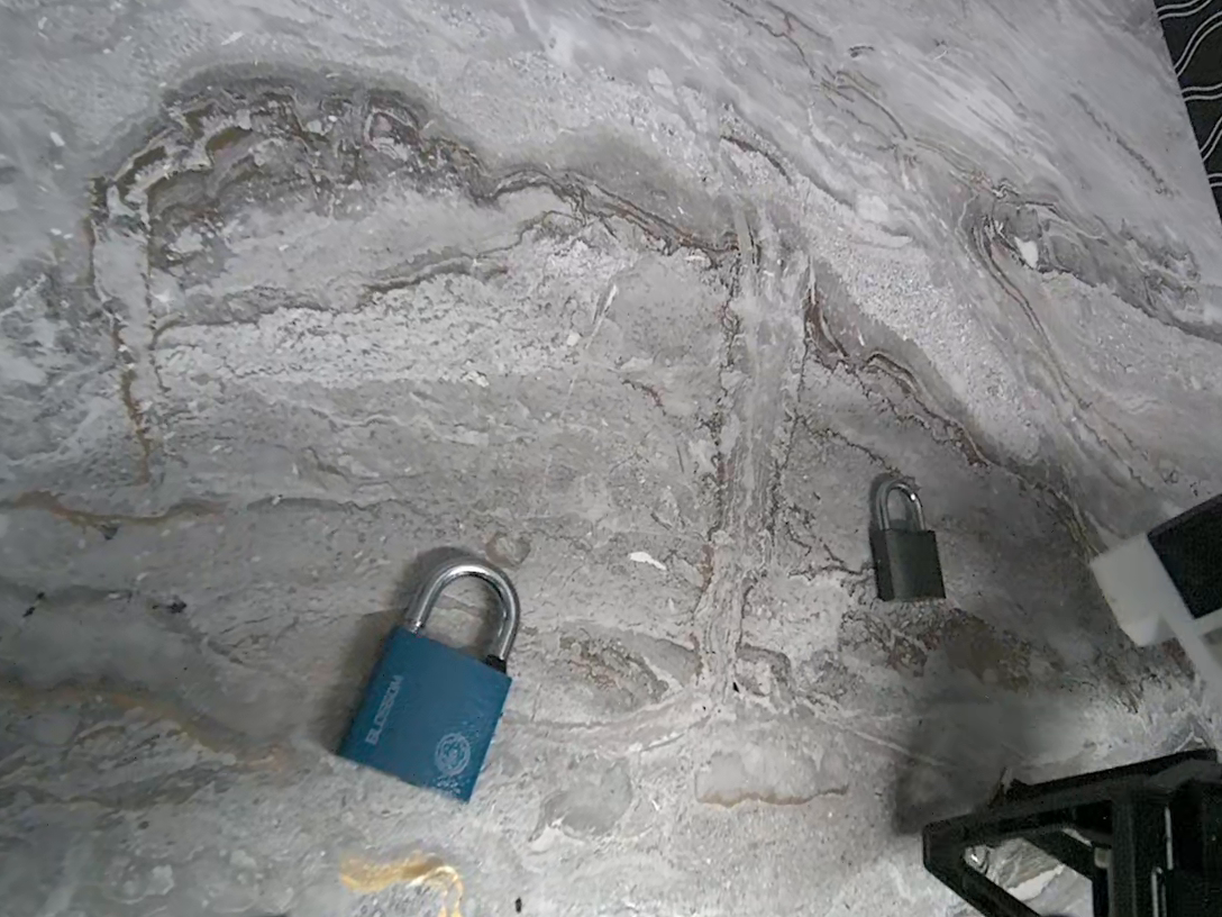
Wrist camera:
Q1. With the gripper opened to 7.1 centimeters, will the blue padlock at <422, 727> fit between the fingers?
A1. yes

Q2. Report the depth value at the dark padlock at <909, 563>.
A2. roughly 31.8 centimeters

Q3. camera to the silver shackle at <459, 568> distance pls
A3. roughly 22.7 centimeters

Q4. depth of the blue padlock at <422, 727>
A4. roughly 20.2 centimeters

